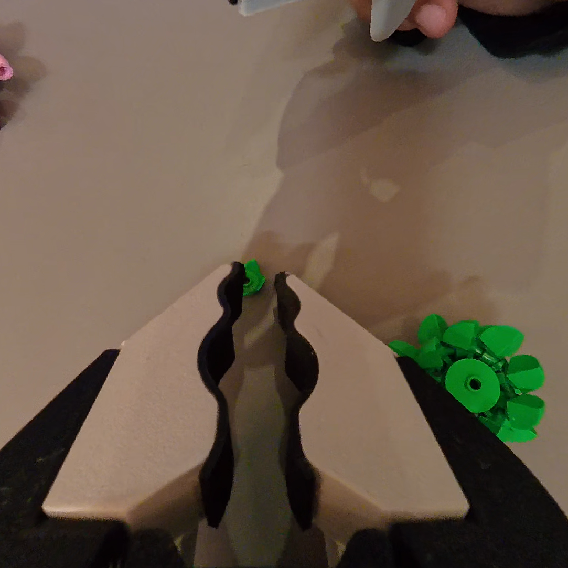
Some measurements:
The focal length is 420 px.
Guess how far the surface at (x=220, y=339) is from the lens. In cm, please. Answer: 10.1
Does the surface at (x=440, y=177) sit beyond the 8.1 centimeters mark from the camera? Answer: Yes
Depth-wise, which is further back, the surface at (x=483, y=195) or the surface at (x=558, y=465)? Answer: surface at (x=483, y=195)
Is the surface at (x=193, y=248) more than 9 centimeters from where the picture was taken? Answer: Yes
Depth ordering question: the surface at (x=41, y=453) in front of the surface at (x=231, y=550) relative to the camera? Answer: Yes
how far is the surface at (x=231, y=550) from the surface at (x=41, y=453) in real life
In cm, please. Answer: 8.9
